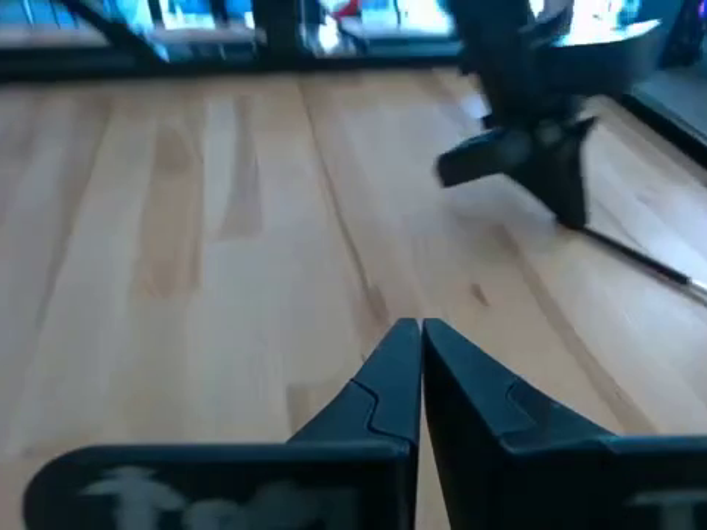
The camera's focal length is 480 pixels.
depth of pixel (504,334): 28.4 cm
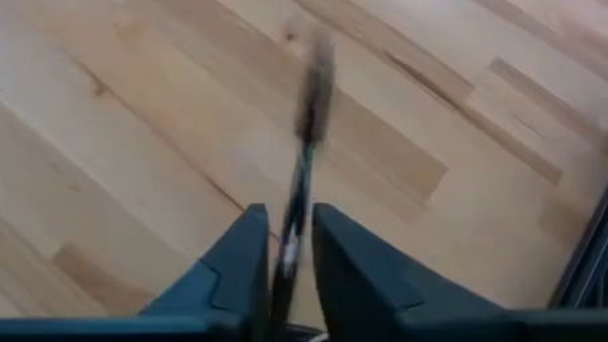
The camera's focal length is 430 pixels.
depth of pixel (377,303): 6.9 cm
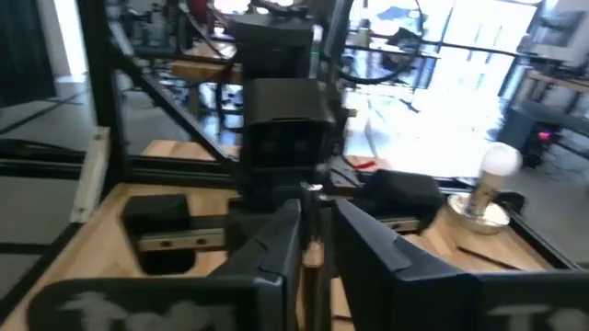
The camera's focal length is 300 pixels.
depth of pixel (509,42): 363.8 cm
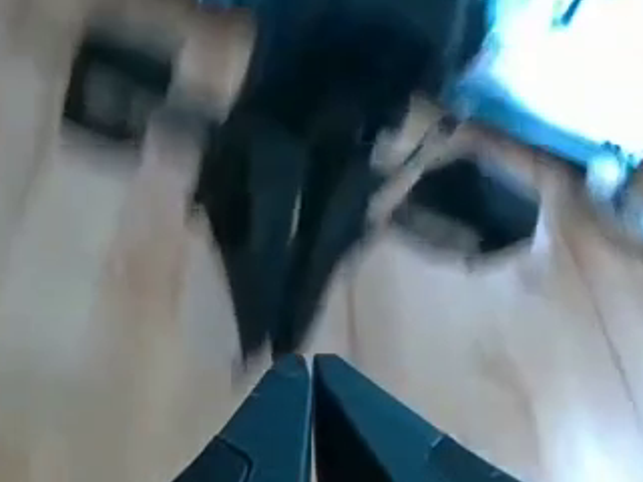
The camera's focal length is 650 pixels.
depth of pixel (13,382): 25.6 cm
